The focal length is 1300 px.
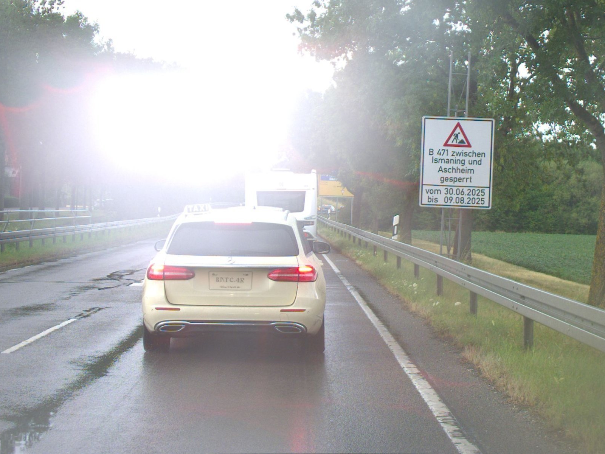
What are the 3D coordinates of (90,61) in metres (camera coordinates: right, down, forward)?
(-12.84, -9.92, 78.45)

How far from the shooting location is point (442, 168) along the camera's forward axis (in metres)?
35.9

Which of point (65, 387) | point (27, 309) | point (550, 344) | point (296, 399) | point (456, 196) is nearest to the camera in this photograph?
point (296, 399)

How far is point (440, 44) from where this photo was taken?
39220 mm

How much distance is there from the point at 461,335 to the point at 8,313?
21.7 ft

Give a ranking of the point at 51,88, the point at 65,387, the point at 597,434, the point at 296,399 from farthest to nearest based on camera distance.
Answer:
the point at 51,88
the point at 65,387
the point at 296,399
the point at 597,434

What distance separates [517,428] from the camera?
894cm

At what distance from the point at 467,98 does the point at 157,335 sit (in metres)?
26.4

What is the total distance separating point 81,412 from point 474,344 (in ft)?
17.3

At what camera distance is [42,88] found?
77357 mm

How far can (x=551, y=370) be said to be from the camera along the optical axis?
11.1 m

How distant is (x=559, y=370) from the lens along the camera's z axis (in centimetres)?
1118

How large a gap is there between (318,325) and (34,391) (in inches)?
115

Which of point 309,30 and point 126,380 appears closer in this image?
point 126,380

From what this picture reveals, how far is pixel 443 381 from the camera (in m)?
11.2

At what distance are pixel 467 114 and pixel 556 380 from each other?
90.1ft

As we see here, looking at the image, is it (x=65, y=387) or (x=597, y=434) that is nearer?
(x=597, y=434)

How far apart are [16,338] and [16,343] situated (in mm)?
459

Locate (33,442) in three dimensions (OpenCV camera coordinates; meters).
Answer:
(-1.72, 1.37, 8.30)

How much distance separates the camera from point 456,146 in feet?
118

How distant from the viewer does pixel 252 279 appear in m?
12.2

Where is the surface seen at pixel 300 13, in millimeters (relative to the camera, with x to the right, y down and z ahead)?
(-62, -7051, 43137)
